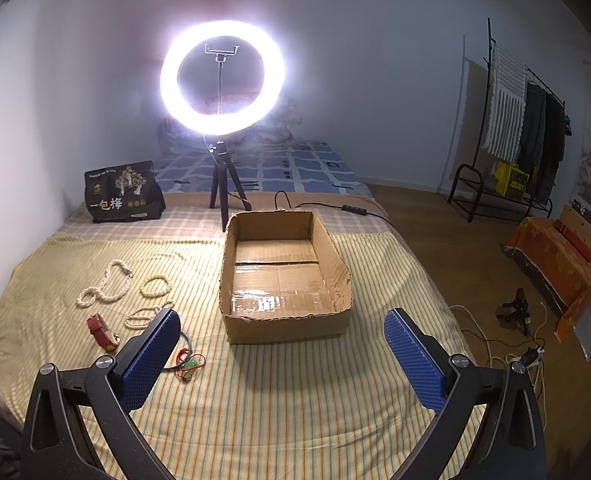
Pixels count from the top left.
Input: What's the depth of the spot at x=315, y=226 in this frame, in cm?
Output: Close to 48.2 cm.
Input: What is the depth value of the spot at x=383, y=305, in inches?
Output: Depth: 14.7 in.
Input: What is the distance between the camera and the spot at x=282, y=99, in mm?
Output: I'd estimate 1106 mm.
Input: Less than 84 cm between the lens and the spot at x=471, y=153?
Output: No.
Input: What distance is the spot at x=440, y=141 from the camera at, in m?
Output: Roughly 1.694 m.
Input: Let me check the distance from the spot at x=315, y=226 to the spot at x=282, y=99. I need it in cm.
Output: Somewhere around 94.1 cm.
